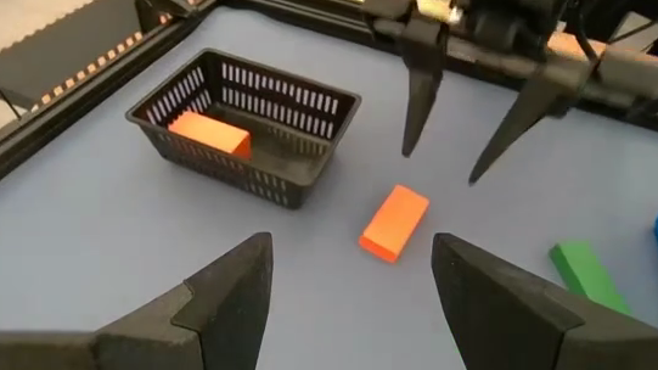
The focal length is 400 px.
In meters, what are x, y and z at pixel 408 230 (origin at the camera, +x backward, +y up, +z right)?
(-0.298, -0.034, 0.059)

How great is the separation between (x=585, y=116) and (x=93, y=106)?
51.3 cm

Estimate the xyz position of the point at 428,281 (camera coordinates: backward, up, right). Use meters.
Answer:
(-0.290, -0.071, 0.073)

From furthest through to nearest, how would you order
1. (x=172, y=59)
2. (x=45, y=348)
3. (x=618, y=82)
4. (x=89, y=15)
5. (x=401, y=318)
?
(x=89, y=15)
(x=172, y=59)
(x=401, y=318)
(x=618, y=82)
(x=45, y=348)

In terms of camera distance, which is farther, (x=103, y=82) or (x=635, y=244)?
(x=103, y=82)

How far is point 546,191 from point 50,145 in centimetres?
44.4

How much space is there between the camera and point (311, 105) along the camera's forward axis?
1.151ft

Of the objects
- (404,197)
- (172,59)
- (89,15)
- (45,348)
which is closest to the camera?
(45,348)

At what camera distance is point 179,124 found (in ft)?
1.057

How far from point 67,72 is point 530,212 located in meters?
2.105

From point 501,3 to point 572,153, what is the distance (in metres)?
0.226

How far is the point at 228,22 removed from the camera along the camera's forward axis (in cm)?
49.2

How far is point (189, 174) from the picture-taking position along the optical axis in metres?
0.332

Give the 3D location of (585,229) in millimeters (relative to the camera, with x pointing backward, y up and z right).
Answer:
(-335, -37, 216)

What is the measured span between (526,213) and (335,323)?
194 mm

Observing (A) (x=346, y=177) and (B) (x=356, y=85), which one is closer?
(A) (x=346, y=177)

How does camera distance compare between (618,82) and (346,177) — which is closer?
(618,82)

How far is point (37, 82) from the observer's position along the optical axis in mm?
1739

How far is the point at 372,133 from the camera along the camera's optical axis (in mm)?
388

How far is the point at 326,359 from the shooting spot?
24.7 centimetres

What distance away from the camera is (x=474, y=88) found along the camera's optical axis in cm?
45.3

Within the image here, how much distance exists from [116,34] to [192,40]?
6.380 feet

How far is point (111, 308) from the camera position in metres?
0.253
